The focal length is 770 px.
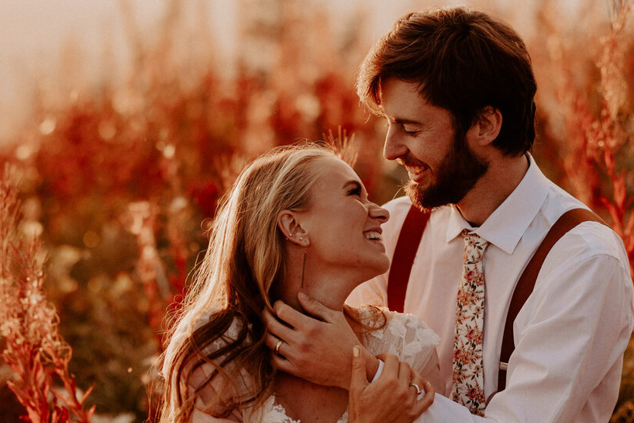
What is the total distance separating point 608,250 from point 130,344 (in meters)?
2.91

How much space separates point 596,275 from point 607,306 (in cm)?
11

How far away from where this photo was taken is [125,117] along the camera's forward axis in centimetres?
653

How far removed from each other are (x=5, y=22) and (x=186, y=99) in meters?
31.0

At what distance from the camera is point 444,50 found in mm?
2656

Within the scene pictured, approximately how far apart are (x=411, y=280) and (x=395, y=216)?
0.29m

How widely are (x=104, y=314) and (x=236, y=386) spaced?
97.9 inches

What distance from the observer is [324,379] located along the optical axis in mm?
2295

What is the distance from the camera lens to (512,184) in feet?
9.13

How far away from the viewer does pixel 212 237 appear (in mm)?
2924

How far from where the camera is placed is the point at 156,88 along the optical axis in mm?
6446

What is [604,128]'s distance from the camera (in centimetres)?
293

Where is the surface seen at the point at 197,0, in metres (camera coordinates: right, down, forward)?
(-1.20, -2.11, 7.66)

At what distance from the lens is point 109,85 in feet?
26.0

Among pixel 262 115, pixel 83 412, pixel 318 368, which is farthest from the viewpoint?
pixel 262 115

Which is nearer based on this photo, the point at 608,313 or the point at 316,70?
the point at 608,313

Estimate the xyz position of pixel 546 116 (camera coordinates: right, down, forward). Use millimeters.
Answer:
(1776, -731, 5949)

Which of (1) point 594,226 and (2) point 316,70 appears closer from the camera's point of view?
(1) point 594,226

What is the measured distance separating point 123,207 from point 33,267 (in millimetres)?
3248

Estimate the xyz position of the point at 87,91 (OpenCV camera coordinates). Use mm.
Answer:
(-2373, -1244, 7911)

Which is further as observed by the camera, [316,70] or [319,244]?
[316,70]

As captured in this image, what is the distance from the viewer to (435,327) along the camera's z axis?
288 centimetres

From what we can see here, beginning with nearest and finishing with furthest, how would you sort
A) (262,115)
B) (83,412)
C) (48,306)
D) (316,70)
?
(83,412) < (48,306) < (262,115) < (316,70)
